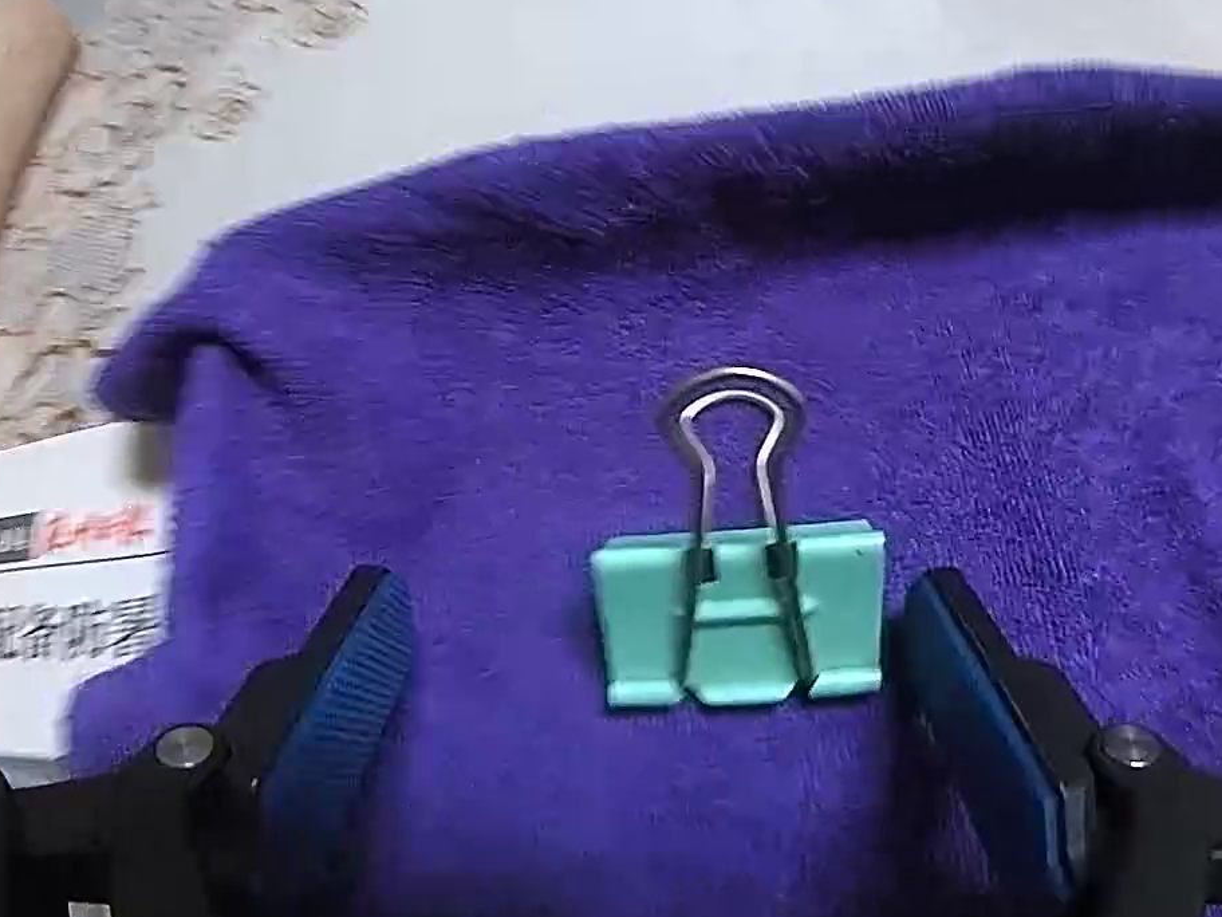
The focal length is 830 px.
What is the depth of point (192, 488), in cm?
11.4
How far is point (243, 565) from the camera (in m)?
0.113
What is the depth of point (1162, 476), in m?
0.131
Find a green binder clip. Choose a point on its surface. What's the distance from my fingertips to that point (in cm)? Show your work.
Where the fingertips would meet: pixel (656, 585), depth ≈ 13.1 cm
Green binder clip: pixel (732, 618), depth ≈ 11.6 cm
Ahead = object depth − fingertip depth = 11.6 − 13.1 = -1.5 cm
Right of the fingertips ≈ 1.1 cm
Down from the fingertips ≈ 0.1 cm
Total distance = √(ahead² + right² + down²) = √((-1.5)² + 1.1² + 0.1²) = 1.9 cm
